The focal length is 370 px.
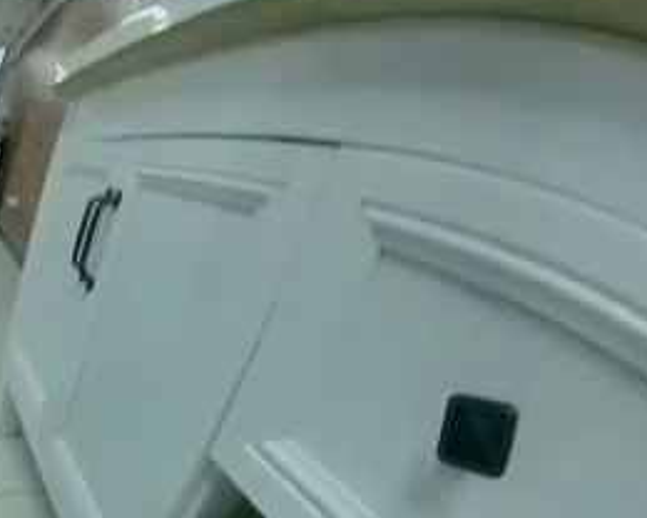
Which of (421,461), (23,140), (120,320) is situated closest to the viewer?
(421,461)

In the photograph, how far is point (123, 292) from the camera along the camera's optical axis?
35.3 centimetres

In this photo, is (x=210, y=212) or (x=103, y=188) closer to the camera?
(x=210, y=212)

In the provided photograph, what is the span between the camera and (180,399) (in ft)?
0.873

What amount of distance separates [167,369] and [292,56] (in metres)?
0.264

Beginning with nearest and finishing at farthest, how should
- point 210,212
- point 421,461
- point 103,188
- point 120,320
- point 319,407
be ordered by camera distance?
point 421,461, point 319,407, point 210,212, point 120,320, point 103,188

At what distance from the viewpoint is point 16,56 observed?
2.908 m

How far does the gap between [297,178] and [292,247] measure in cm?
4.7

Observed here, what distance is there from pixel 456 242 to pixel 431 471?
10.3 cm

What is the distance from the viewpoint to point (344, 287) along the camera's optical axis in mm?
220

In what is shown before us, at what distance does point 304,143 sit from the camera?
0.275 meters

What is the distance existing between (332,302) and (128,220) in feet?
0.892

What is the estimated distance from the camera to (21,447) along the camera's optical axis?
0.533m

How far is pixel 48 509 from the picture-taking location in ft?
1.417

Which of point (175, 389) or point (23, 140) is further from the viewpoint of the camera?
point (23, 140)

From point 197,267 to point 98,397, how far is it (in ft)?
0.646

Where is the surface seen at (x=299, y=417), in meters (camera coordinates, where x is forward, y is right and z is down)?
(0.209, -0.009, 0.088)

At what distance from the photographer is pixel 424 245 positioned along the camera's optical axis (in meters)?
0.202

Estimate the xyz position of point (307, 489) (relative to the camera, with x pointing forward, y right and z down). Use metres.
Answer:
(0.188, 0.000, 0.123)

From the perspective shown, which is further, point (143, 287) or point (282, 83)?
point (143, 287)

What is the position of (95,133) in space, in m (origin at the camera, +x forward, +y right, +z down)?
(0.500, -0.305, -0.205)

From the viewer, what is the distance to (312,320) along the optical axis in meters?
0.226

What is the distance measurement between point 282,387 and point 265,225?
110mm
